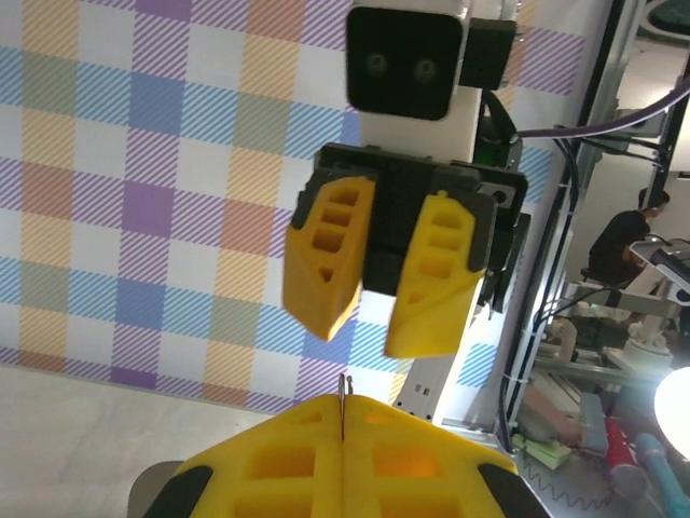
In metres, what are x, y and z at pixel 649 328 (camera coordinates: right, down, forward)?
(0.866, 0.190, 1.167)

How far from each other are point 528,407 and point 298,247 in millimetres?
821

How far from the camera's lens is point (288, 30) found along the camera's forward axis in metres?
0.66

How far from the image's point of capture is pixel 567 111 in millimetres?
678

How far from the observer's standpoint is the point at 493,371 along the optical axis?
778 mm

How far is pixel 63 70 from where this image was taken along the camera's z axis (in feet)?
2.24

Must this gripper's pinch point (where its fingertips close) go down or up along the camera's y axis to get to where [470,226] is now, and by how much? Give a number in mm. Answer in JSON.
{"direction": "up", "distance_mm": 48}

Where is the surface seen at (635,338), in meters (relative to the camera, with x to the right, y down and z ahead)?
(0.836, 0.219, 1.181)

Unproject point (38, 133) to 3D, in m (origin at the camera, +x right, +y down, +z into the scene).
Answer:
(-0.507, -0.214, 0.707)

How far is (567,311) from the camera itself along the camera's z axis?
719 mm

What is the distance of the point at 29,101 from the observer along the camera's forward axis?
0.69m

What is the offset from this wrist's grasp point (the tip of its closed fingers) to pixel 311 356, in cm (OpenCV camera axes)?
(-5.3, 14.3, 69.4)

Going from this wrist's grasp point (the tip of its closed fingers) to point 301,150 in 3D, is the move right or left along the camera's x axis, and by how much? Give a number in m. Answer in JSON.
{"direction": "left", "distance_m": 0.063}

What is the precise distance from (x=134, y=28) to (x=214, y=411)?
0.63 meters

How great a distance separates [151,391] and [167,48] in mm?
592

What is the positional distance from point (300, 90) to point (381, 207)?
21.97 inches

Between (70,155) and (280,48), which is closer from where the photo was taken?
(280,48)

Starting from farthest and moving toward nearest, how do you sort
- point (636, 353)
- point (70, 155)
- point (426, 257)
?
1. point (636, 353)
2. point (70, 155)
3. point (426, 257)

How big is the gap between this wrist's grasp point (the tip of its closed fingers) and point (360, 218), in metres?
0.08

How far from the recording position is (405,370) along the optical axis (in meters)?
0.79

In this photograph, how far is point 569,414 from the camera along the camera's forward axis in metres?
0.92

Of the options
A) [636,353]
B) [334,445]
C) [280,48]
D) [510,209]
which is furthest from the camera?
[636,353]

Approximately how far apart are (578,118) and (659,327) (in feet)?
2.62

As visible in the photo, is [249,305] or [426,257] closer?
[426,257]

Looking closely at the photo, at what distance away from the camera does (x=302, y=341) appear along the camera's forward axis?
0.78 metres

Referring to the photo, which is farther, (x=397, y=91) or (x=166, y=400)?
(x=166, y=400)

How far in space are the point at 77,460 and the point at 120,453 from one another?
50mm
